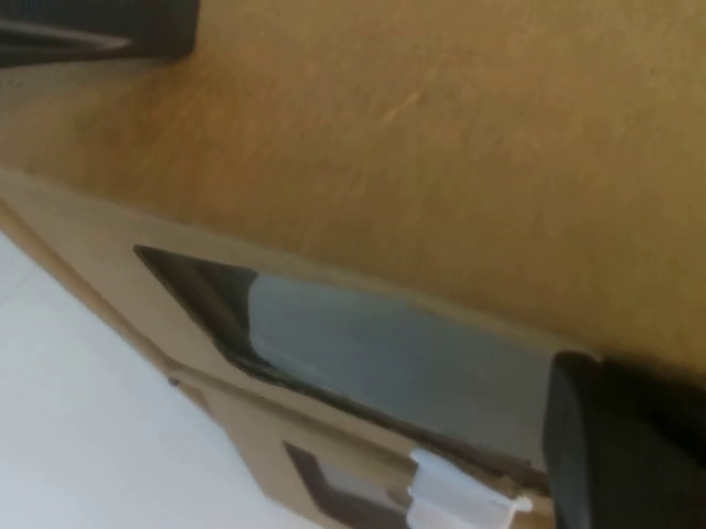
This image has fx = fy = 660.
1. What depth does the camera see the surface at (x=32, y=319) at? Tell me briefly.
Close to 57.6 centimeters.
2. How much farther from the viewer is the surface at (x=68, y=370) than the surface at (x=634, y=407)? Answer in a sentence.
The surface at (x=68, y=370) sits 43.8 centimeters further back.
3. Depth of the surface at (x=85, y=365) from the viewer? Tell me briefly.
About 52.8 centimeters.
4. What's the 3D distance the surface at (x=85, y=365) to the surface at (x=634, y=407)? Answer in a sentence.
The distance is about 50.3 centimeters.
